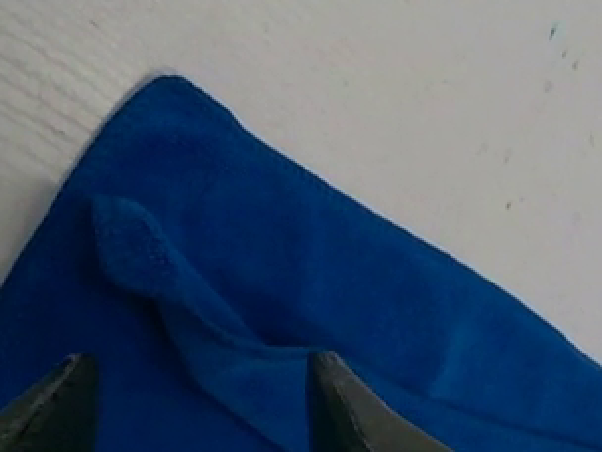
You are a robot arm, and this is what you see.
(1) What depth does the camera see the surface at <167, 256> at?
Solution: Approximately 19.6 cm.
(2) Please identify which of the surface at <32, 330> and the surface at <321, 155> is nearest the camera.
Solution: The surface at <32, 330>.
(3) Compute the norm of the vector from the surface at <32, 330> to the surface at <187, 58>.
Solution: Approximately 8.0 cm.
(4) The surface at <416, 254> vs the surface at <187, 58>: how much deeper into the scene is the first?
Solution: Approximately 5.6 cm.
